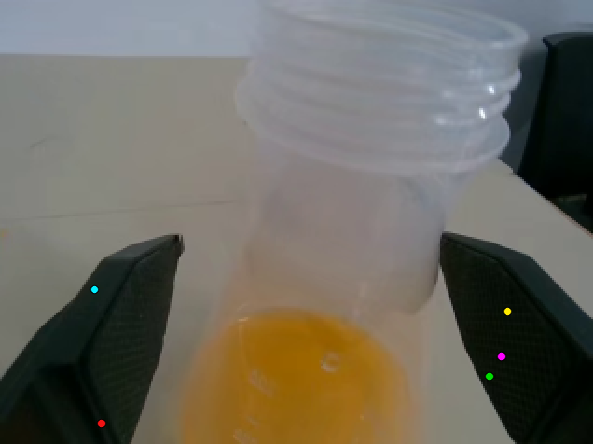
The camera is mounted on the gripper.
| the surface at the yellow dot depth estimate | 6.9 centimeters |
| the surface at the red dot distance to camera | 5.9 centimeters |
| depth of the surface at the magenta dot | 7.0 centimeters |
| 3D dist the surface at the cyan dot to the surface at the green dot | 7.8 centimeters |
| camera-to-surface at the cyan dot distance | 6.4 centimeters |
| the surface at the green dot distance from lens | 7.2 centimeters |
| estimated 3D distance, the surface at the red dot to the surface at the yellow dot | 7.5 centimeters |
